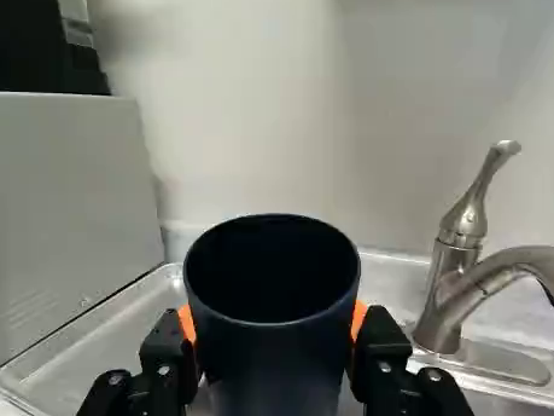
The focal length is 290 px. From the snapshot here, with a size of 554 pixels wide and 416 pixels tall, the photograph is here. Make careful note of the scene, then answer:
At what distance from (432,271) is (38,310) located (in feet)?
1.62

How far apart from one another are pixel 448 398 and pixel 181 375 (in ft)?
0.35

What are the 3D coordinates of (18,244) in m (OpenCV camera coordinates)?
(-0.298, 0.042, 0.320)

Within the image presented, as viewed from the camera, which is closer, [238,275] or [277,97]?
[238,275]

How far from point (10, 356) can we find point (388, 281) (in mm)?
517

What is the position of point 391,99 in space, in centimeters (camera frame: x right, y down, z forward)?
(15.6, -14.5, 41.8)

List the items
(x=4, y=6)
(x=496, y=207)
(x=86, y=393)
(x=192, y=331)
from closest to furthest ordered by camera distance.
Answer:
(x=192, y=331) < (x=86, y=393) < (x=4, y=6) < (x=496, y=207)

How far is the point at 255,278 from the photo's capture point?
152mm

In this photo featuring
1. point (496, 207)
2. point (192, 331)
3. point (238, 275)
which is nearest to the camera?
point (192, 331)

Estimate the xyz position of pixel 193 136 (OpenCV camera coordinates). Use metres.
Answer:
(-0.152, -0.127, 0.539)

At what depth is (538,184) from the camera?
15.00 inches

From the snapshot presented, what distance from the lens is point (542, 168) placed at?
0.38 metres

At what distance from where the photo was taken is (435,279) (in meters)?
0.35

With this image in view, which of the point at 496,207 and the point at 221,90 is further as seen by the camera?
the point at 221,90

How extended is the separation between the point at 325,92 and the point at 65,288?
1.498 ft

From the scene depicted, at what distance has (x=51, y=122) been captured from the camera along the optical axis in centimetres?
35.3

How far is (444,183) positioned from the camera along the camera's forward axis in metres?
0.42

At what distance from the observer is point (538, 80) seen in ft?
1.18

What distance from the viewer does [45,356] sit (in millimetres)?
334

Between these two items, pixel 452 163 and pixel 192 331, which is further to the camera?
pixel 452 163

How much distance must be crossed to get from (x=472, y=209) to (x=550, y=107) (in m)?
0.17

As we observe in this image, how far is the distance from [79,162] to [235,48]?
0.927ft

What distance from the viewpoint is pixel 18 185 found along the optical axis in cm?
32.0
